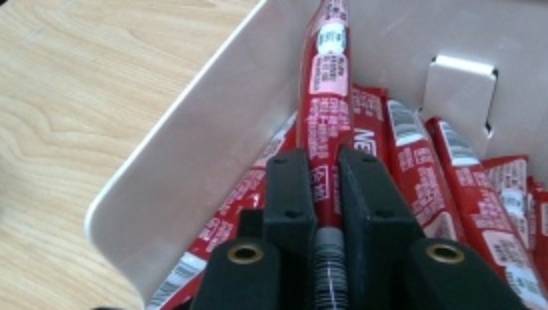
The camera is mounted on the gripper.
1. Is point column 445, row 31 less than 7 centimeters out from the lens?
No
2. So how far away from us is point column 499, row 5 in this picture?
14.7 centimeters
3. Depth-wise, which is further back, point column 407, row 241 or point column 509, row 153?
Point column 509, row 153
